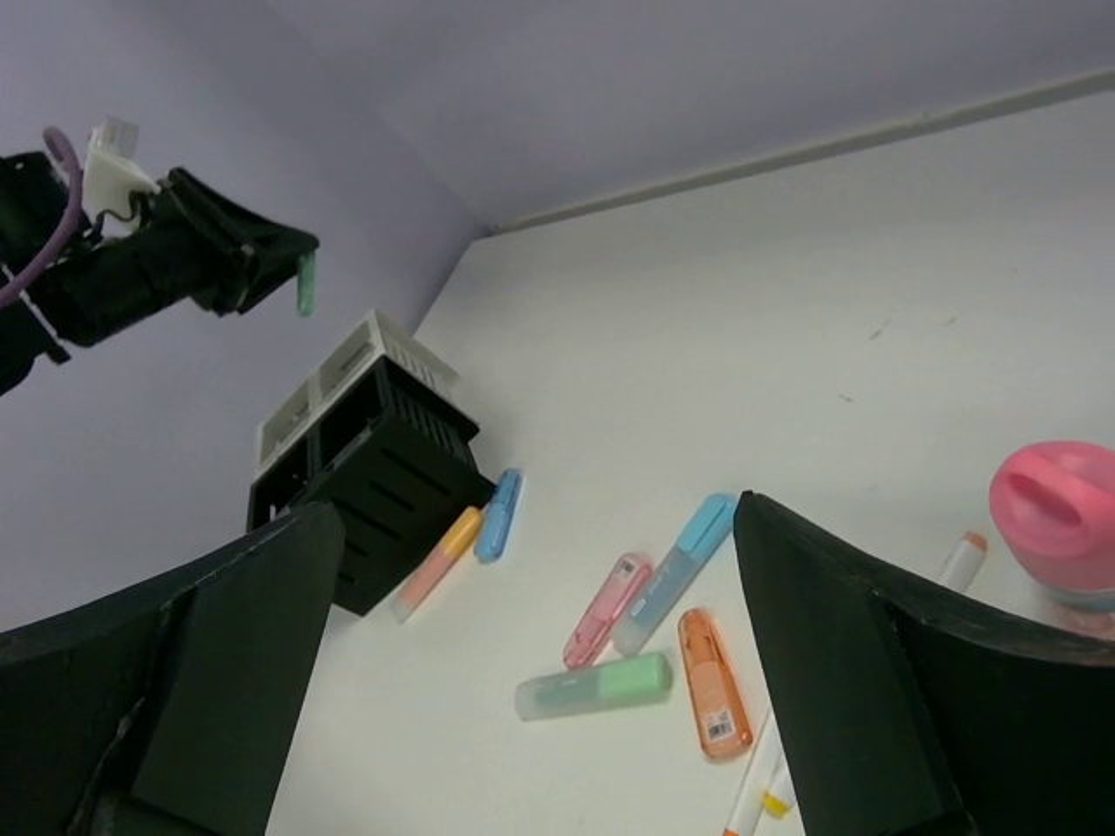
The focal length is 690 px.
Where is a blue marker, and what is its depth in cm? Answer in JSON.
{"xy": [702, 535], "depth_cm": 43.0}
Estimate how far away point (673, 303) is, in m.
0.600
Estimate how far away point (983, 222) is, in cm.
43.6
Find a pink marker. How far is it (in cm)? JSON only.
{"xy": [633, 570], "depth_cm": 46.0}
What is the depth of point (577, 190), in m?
0.840
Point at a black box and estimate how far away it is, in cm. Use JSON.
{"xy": [385, 457], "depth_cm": 55.4}
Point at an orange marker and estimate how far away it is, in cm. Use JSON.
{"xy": [715, 692], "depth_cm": 36.9}
